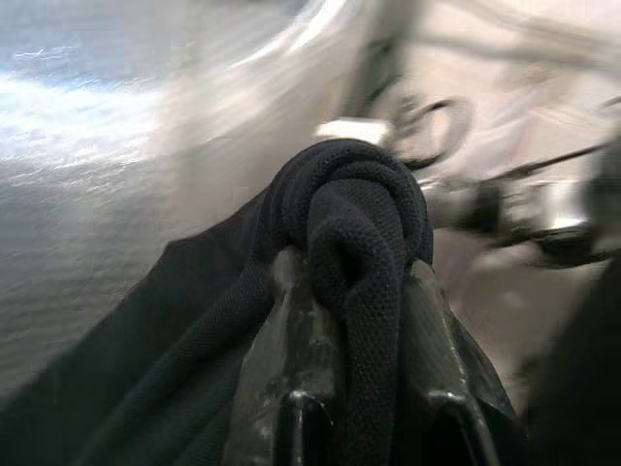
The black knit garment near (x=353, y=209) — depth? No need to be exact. 3 in
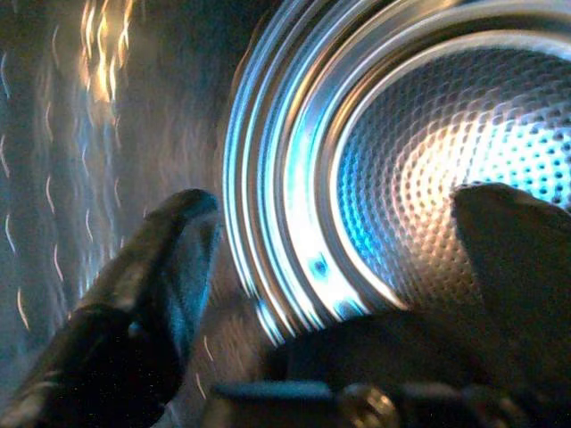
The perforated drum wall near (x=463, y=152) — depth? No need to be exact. 16 in
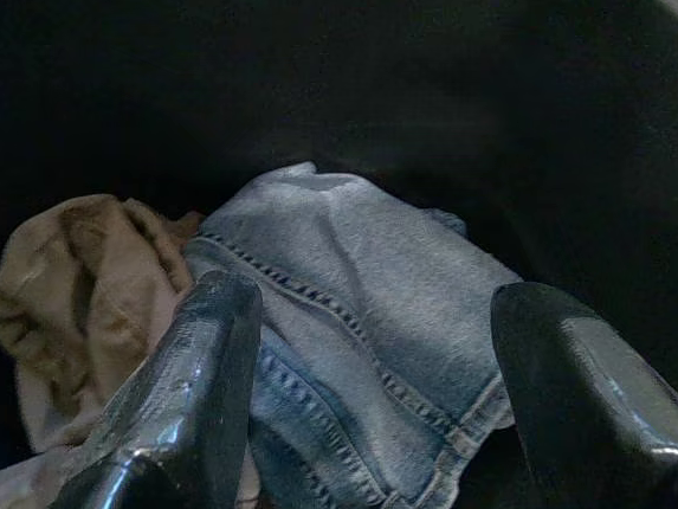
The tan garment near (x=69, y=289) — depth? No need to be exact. 8 in
